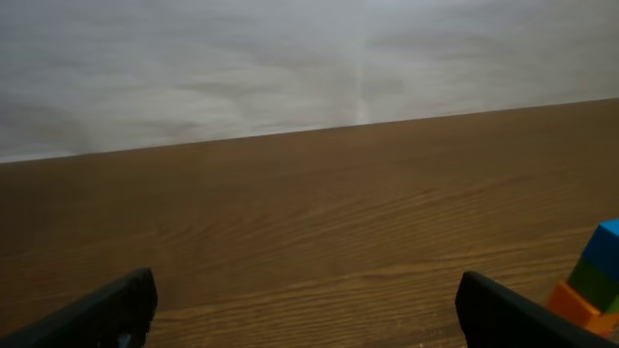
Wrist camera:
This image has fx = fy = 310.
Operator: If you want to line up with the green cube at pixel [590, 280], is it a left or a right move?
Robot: The answer is right.
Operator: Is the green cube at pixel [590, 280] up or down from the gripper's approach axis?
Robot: Go down.
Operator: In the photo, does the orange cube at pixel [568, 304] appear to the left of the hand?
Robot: No.
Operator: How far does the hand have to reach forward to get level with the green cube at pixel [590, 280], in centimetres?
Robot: 10.0 centimetres in the pointing direction.
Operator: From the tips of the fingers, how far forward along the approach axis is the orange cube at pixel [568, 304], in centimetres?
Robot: 10.3 centimetres more.
